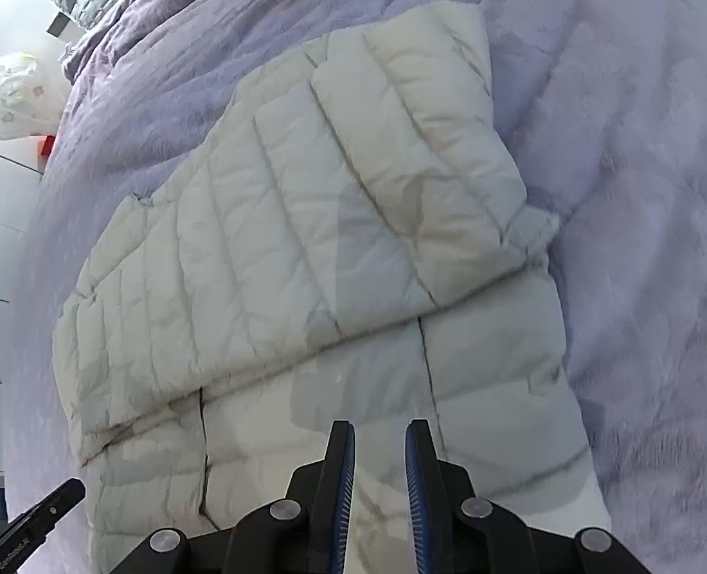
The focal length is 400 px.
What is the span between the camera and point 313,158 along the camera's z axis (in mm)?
196

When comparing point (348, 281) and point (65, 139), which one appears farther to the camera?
point (65, 139)

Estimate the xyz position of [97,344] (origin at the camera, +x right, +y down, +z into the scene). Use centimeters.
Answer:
(-23.1, 4.3, 30.4)

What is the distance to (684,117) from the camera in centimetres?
13.3

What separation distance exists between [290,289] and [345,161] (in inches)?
2.64

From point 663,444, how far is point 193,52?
0.711m

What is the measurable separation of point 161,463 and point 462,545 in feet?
0.769

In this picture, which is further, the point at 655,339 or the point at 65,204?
the point at 65,204

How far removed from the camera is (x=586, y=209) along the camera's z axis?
0.502 feet

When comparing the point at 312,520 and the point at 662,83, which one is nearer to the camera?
the point at 312,520

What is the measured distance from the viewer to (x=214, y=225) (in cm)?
22.3

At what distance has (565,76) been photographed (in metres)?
0.173

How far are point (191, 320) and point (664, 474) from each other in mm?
246

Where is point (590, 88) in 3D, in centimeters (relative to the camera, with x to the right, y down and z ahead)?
(12.0, -10.9, 16.4)

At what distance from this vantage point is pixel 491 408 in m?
0.137

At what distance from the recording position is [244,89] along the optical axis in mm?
294

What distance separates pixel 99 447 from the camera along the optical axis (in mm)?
283

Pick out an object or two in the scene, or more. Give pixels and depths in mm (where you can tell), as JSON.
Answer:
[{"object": "jacket", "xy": [291, 231], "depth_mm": 195}, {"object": "white stuffed bag", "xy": [15, 96]}]
